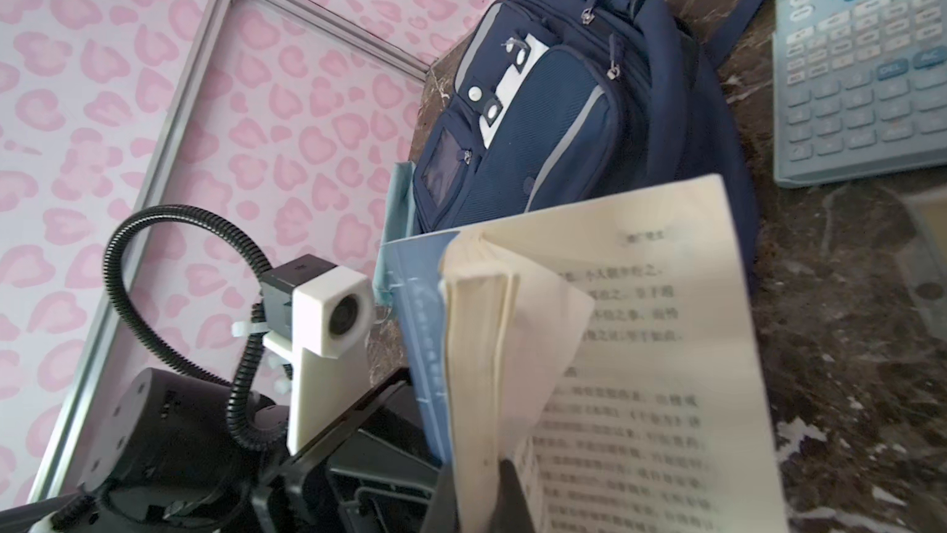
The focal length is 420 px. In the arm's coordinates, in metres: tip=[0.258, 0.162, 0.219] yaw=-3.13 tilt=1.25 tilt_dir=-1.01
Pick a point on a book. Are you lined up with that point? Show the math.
Book: at (676, 343)
Spot straight below the gripper: (547, 450)
Error right in the image ≈ 0.041 m
Error up in the image ≈ 0.019 m
Image right, in the arm's axes = (cos(yaw), sin(yaw)) = (cos(-3.13), sin(-3.13)) = (-1.000, -0.012)
Image up, in the arm's axes = (-sin(yaw), cos(yaw)) = (0.012, -1.000)
Move = error right × image right + error up × image up = 0.041 × (-1.000, -0.012) + 0.019 × (0.012, -1.000) = (-0.041, -0.019) m
Target = tip + move = (0.258, 0.162) + (-0.041, -0.019) = (0.217, 0.143) m
Length of the move = √((-0.041)² + (-0.019)²) = 0.045 m
Lined up (within 0.02 m)? 0.045 ≥ 0.02, so no
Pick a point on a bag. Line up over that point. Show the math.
Bag: at (585, 110)
Spot straight below the gripper: (547, 450)
Error right in the image ≈ -0.063 m, ignoring height (the point only appears right of the landing spot because of the viewpoint)
Error up in the image ≈ 0.205 m
Image right, in the arm's axes = (cos(yaw), sin(yaw)) = (cos(-3.13), sin(-3.13)) = (-1.000, -0.012)
Image up, in the arm's axes = (-sin(yaw), cos(yaw)) = (0.012, -1.000)
Move = error right × image right + error up × image up = -0.063 × (-1.000, -0.012) + 0.205 × (0.012, -1.000) = (0.065, -0.204) m
Target = tip + move = (0.258, 0.162) + (0.065, -0.204) = (0.323, -0.042) m
Length of the move = √(0.065² + (-0.204)²) = 0.214 m
Lined up already (within 0.02 m)? 0.214 ≥ 0.02, so no
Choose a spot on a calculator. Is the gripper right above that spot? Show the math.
Calculator: at (881, 84)
Spot straight below the gripper: (547, 450)
Error right in the image ≈ 0.072 m
Error up in the image ≈ 0.151 m
Image right, in the arm's axes = (cos(yaw), sin(yaw)) = (cos(-3.13), sin(-3.13)) = (-1.000, -0.012)
Image up, in the arm's axes = (-sin(yaw), cos(yaw)) = (0.012, -1.000)
Move = error right × image right + error up × image up = 0.072 × (-1.000, -0.012) + 0.151 × (0.012, -1.000) = (-0.070, -0.152) m
Target = tip + move = (0.258, 0.162) + (-0.070, -0.152) = (0.188, 0.010) m
Length of the move = √((-0.070)² + (-0.152)²) = 0.167 m
Lined up (within 0.02 m)? 0.167 ≥ 0.02, so no
